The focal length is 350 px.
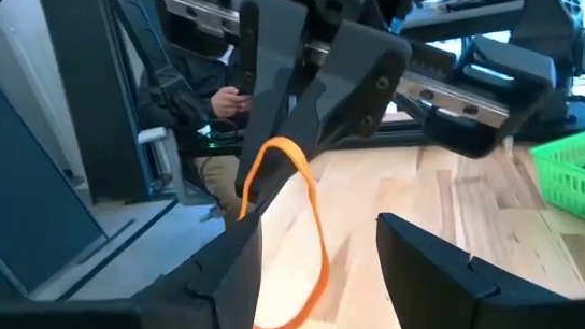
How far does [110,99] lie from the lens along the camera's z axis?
246.6 centimetres

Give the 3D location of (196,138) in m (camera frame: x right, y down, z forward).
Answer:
(-0.201, -0.055, 0.729)

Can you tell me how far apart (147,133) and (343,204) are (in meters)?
1.013

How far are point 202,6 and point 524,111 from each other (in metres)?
0.154

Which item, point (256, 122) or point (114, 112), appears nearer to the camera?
point (256, 122)

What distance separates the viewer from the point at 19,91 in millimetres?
2633

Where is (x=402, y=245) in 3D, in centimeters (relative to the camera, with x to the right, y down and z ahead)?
(2.7, 2.0, 8.5)

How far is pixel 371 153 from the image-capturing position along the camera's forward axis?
576mm

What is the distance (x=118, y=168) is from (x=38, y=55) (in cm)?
101.4

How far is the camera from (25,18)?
8.102 feet

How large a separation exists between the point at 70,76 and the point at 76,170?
0.891m

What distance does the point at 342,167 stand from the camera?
1.786ft

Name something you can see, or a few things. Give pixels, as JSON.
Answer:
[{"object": "band", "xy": [312, 240]}]

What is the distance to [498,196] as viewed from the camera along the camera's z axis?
1.293 feet

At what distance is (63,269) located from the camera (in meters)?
1.977

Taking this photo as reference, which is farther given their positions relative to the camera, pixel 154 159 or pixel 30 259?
pixel 154 159

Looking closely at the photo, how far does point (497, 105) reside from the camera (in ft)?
0.496

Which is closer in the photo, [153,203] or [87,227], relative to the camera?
[87,227]
